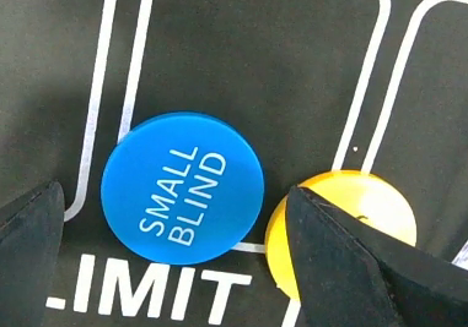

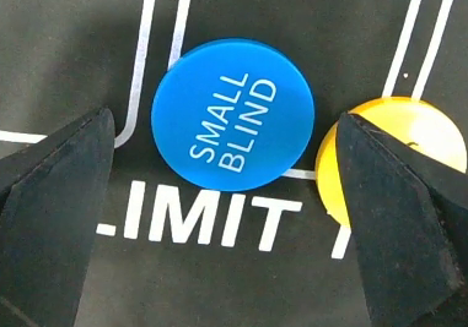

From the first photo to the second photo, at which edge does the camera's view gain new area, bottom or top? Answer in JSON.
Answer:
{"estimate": "bottom"}
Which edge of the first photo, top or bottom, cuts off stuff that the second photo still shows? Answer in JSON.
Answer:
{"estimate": "bottom"}
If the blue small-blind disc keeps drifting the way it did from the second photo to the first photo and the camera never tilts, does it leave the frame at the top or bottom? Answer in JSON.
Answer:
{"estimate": "bottom"}
